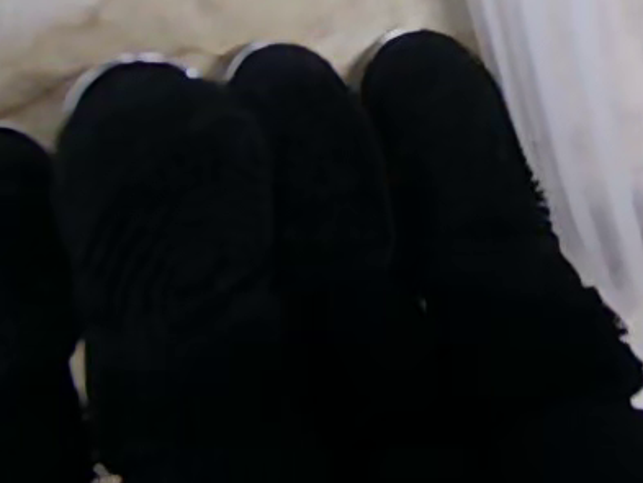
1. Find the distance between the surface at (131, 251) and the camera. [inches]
3.5 inches.
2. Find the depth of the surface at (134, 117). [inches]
The depth is 3.7 inches.
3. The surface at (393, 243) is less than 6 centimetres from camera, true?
Nope.
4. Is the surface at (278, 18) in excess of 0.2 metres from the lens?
Nope.
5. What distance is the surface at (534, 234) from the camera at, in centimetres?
Estimated at 10.3 centimetres.
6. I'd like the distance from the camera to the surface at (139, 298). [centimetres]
Estimated at 8.8 centimetres.
